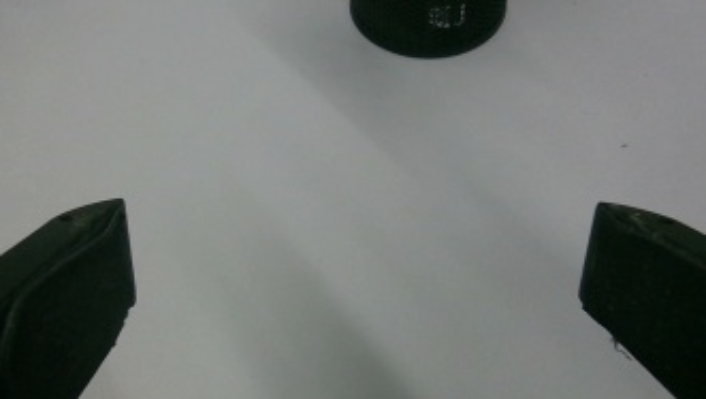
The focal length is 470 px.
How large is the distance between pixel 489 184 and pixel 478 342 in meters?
0.07

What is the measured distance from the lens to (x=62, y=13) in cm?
26.8

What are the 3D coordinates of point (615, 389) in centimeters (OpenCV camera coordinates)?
(8.8, 6.4, 16.4)

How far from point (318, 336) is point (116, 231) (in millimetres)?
111

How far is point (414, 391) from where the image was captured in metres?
0.16

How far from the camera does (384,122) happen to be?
0.22 metres

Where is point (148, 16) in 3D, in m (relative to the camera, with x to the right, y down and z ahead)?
(-0.122, -0.109, 0.264)

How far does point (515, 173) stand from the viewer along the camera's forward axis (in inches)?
8.05

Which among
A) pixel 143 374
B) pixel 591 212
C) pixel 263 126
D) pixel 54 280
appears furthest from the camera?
pixel 263 126

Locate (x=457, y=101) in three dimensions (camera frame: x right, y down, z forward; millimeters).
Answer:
(49, -47, 224)

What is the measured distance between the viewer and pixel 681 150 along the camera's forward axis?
0.680 ft

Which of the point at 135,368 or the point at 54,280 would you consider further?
the point at 135,368

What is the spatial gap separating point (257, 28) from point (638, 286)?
22.9cm

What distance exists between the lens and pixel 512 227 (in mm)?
193

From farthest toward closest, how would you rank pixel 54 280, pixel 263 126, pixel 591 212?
pixel 263 126 > pixel 591 212 > pixel 54 280

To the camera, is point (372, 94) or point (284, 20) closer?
point (372, 94)

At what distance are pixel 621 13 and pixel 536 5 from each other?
42 mm

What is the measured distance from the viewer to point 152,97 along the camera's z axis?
0.764 ft

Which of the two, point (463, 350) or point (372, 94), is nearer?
point (463, 350)

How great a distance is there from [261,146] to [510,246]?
0.12 m

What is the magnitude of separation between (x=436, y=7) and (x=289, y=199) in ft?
0.36

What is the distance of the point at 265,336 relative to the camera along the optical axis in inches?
6.86

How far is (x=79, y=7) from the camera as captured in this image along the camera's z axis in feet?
0.89
